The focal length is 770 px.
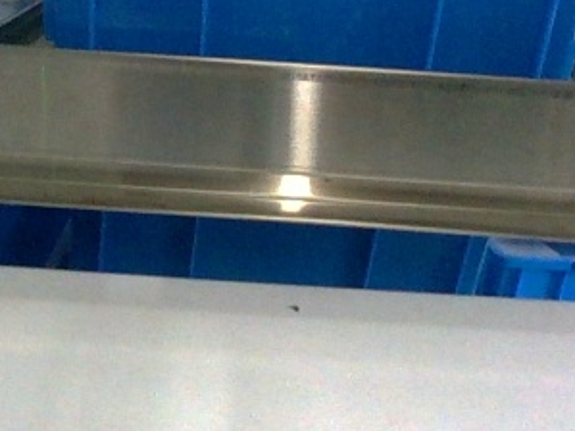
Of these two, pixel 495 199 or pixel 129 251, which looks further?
pixel 129 251

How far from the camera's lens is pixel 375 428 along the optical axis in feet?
1.49

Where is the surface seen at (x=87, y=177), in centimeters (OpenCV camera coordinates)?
(-11.9, -2.2, 44.9)

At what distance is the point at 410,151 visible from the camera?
450 mm

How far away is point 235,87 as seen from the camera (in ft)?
1.39

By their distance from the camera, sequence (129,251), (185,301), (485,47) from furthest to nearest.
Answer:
1. (129,251)
2. (185,301)
3. (485,47)

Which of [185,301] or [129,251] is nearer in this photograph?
[185,301]

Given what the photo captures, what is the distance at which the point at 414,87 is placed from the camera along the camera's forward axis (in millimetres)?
429

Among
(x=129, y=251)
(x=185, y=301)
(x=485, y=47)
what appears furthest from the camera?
(x=129, y=251)

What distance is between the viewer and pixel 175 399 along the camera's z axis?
45.2cm

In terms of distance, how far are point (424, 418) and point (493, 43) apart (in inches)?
8.75

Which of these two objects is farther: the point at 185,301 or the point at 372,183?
the point at 185,301

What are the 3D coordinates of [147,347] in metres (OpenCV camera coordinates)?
(-0.089, 0.083, 0.486)

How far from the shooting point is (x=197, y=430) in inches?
17.18

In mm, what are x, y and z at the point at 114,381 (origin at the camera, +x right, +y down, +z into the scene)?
(-103, 99, 458)

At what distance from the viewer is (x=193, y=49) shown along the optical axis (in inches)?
17.68

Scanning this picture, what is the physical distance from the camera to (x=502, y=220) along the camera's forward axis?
0.48 meters

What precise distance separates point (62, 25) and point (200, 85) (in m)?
0.09

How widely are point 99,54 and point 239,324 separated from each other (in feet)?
0.66

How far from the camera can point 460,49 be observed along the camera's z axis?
0.46 metres

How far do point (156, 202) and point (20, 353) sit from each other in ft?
0.42

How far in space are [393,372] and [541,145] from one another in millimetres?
164

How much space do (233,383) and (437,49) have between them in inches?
9.14
